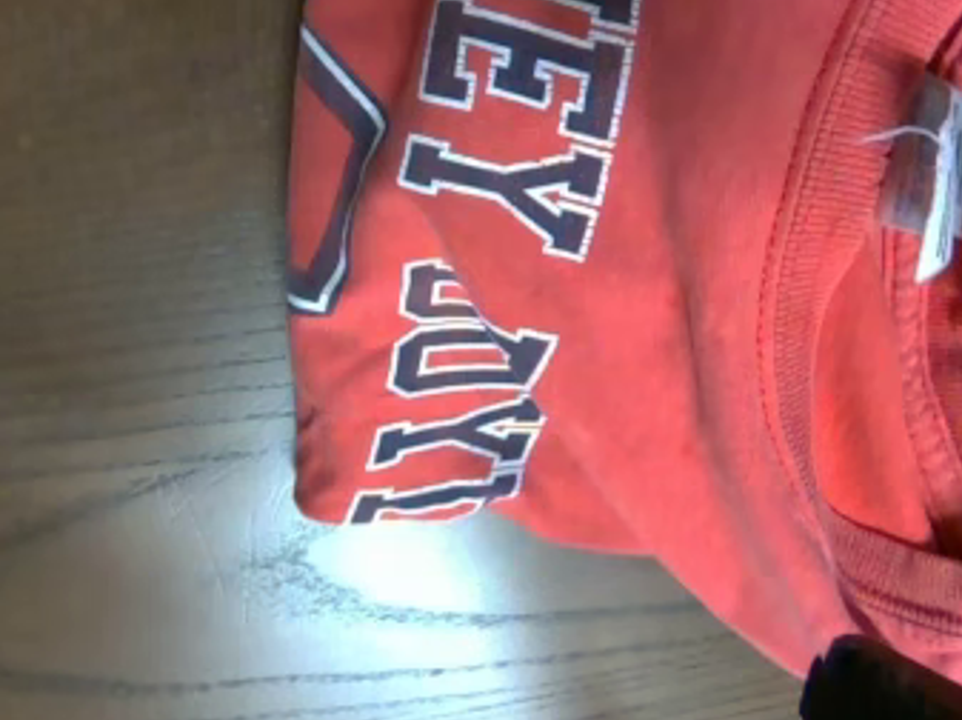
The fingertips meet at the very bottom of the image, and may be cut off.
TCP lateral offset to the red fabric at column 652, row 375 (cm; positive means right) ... +5.8
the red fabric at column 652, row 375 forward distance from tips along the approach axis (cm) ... 10.5
